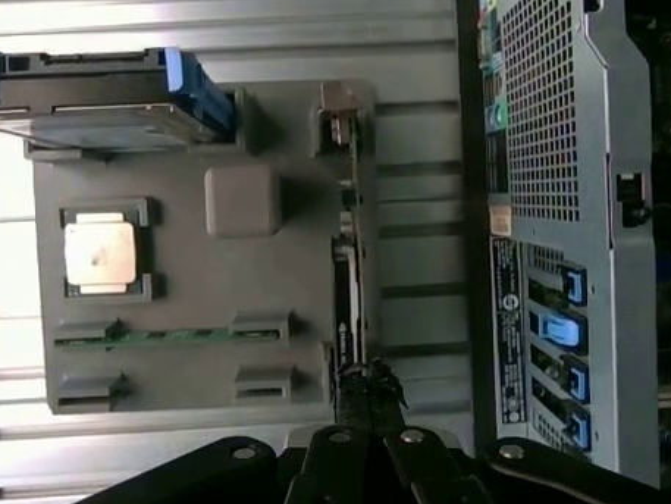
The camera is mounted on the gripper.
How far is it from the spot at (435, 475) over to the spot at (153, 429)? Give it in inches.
13.1 in
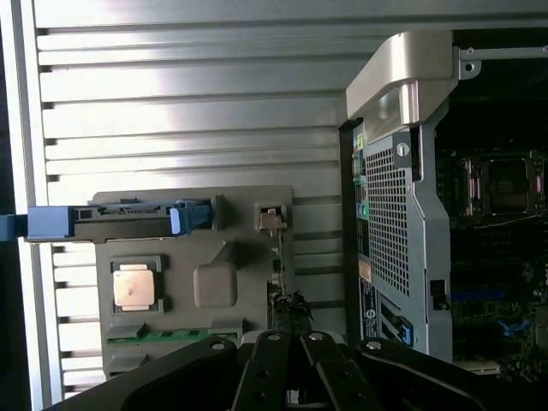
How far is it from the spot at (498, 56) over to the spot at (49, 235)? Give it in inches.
12.2 in
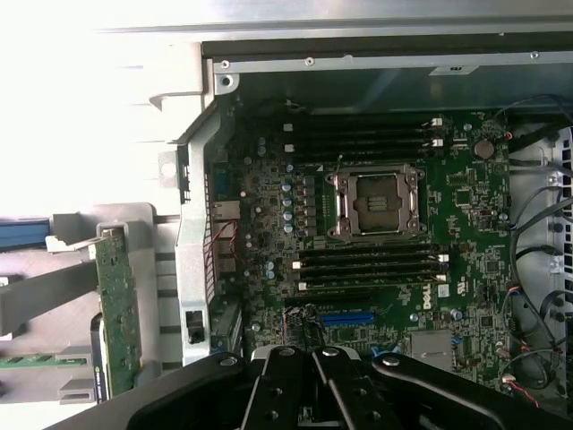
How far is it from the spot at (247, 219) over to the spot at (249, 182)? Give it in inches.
1.5 in
